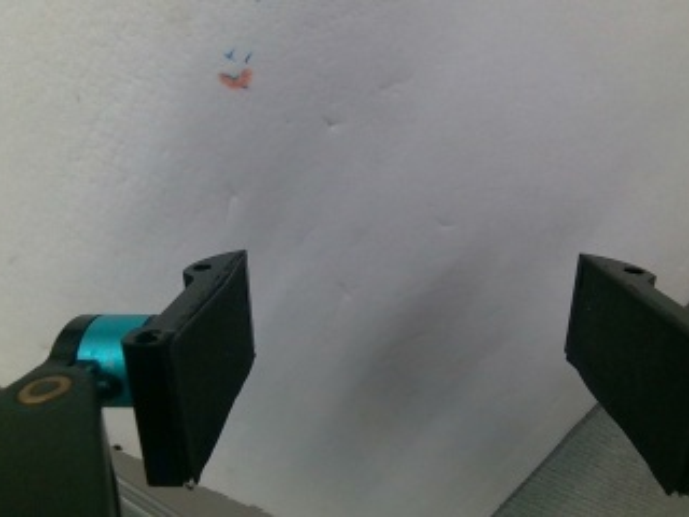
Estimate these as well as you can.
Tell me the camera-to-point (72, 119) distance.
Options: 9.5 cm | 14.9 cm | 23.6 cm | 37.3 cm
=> 14.9 cm
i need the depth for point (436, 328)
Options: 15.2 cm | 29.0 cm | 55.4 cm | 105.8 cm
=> 15.2 cm
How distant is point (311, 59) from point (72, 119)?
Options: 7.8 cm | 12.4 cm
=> 7.8 cm
